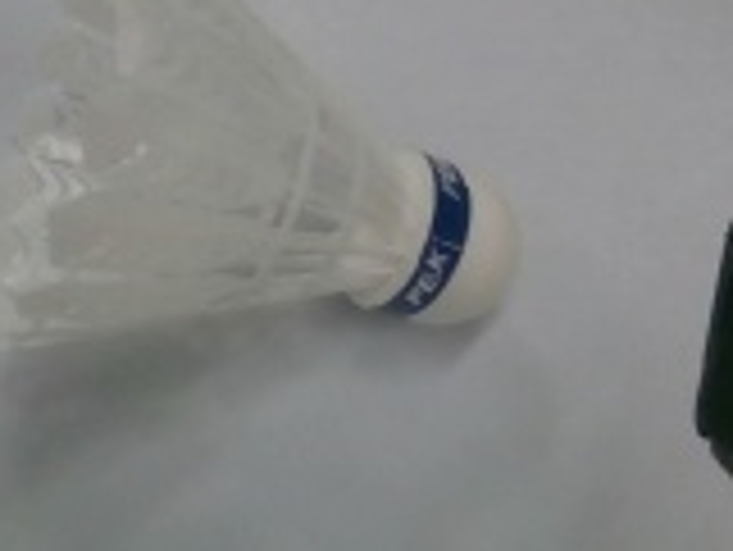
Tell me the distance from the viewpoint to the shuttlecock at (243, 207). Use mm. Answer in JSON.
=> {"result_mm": 124}
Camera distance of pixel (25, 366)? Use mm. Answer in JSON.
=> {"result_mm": 145}
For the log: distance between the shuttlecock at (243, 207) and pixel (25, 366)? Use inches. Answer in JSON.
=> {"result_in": 1.9}
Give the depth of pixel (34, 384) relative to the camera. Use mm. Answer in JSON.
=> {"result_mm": 145}
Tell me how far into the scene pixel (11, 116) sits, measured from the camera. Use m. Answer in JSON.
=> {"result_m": 0.161}
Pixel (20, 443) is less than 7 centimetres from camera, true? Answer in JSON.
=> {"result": false}
